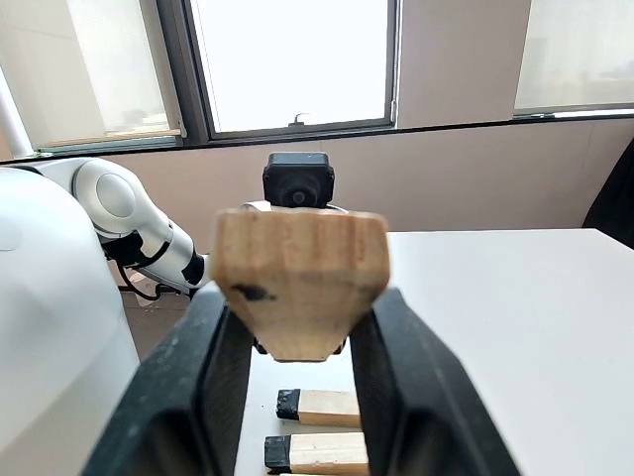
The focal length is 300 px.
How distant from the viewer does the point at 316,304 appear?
68mm

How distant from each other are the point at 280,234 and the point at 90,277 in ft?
0.695

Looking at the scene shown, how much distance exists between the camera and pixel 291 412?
0.349 m

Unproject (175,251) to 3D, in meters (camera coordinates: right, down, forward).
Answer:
(-0.175, -0.005, 0.389)

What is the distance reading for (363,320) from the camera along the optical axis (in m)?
0.077

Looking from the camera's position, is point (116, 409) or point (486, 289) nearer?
point (116, 409)

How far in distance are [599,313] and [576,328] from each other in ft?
0.204

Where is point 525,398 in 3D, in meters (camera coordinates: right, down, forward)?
(0.249, 0.166, 0.350)

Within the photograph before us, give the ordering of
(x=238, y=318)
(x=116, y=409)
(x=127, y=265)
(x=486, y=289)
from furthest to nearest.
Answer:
(x=486, y=289), (x=127, y=265), (x=238, y=318), (x=116, y=409)

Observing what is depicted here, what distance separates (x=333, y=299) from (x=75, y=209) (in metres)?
0.245

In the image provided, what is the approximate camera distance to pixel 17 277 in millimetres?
165

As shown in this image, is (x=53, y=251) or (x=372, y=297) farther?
(x=53, y=251)

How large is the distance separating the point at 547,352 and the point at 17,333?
0.545 m

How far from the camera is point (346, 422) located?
0.344 metres

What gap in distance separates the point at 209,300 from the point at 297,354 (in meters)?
0.043

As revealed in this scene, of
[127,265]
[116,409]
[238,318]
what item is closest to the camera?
[116,409]

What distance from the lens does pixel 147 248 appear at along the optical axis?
35.9 centimetres

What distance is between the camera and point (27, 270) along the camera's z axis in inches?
6.74

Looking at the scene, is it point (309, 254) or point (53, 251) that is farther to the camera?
point (53, 251)

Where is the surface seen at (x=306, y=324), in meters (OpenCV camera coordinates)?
(-0.001, 0.018, 0.078)

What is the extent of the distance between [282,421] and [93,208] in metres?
0.309

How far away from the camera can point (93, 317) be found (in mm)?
206

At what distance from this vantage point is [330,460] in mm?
296
